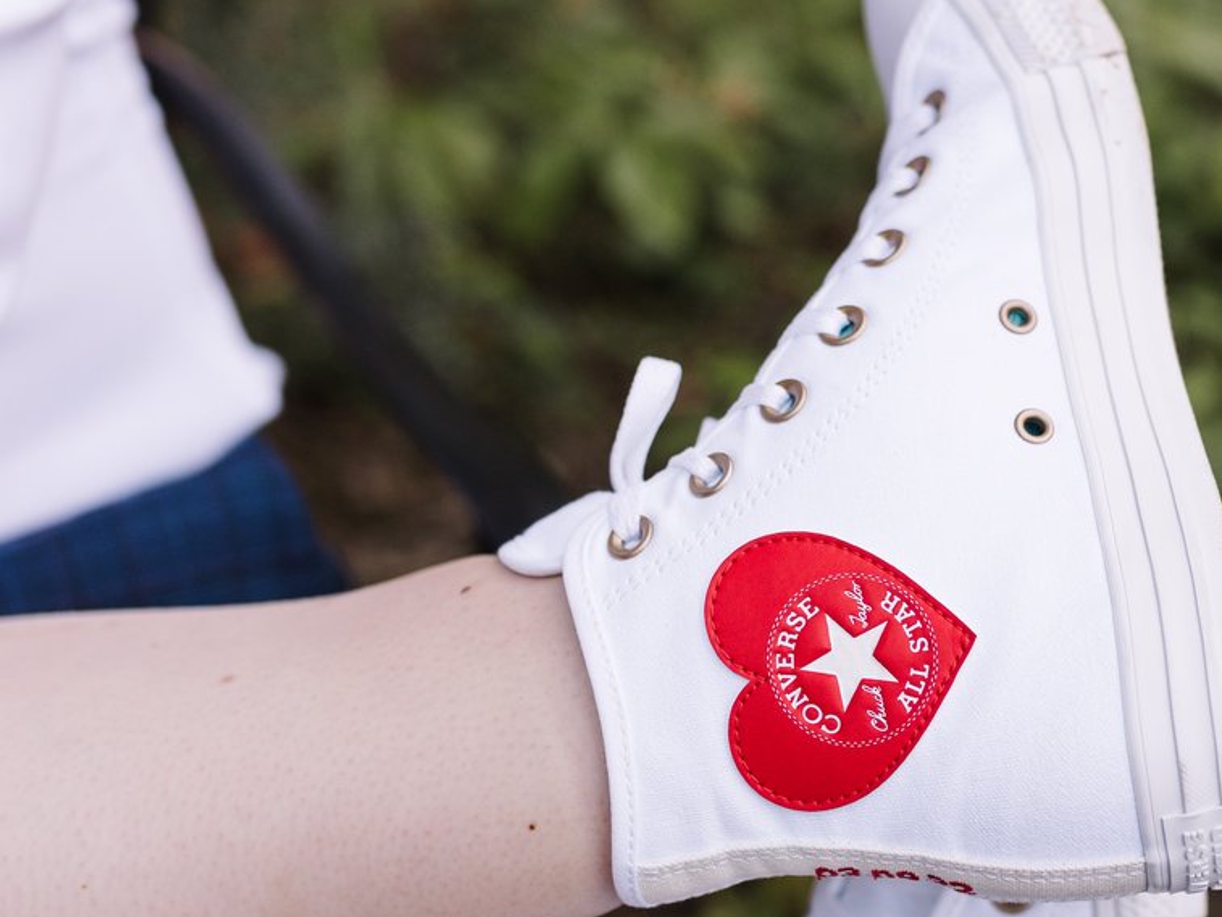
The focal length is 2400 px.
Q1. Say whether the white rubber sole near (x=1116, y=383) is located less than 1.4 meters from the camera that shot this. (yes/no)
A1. yes

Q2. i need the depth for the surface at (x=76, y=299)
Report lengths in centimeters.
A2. Estimated at 69.3 centimeters.

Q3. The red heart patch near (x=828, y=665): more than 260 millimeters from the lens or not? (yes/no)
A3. yes

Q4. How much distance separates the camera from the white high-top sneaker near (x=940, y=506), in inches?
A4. It's roughly 22.7 inches from the lens.

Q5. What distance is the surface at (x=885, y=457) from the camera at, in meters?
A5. That's 0.584 meters.

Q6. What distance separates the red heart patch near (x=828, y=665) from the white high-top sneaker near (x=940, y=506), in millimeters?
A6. It's about 47 millimeters.

